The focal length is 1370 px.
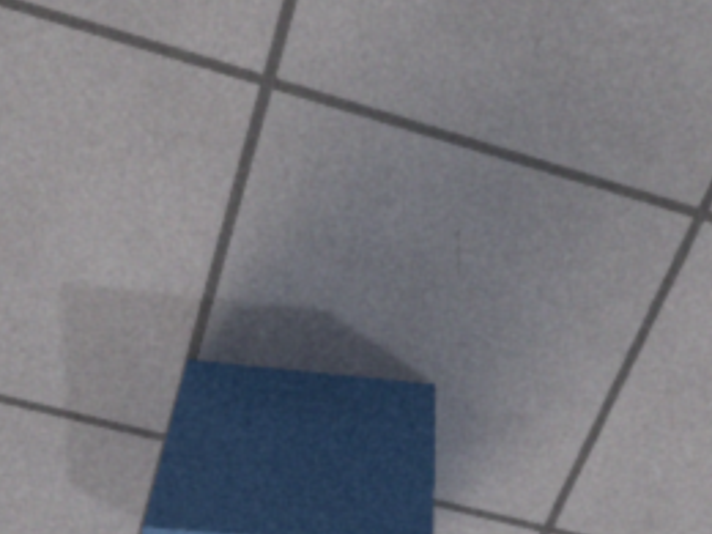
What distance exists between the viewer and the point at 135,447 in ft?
0.605

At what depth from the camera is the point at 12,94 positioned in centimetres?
15.9

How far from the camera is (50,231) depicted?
0.551ft

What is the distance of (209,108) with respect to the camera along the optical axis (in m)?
0.158

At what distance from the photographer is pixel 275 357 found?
0.176 m

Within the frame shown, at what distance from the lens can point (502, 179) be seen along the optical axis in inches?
6.33

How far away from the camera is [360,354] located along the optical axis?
6.88 inches

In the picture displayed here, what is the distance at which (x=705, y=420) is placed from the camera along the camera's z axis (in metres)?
0.177
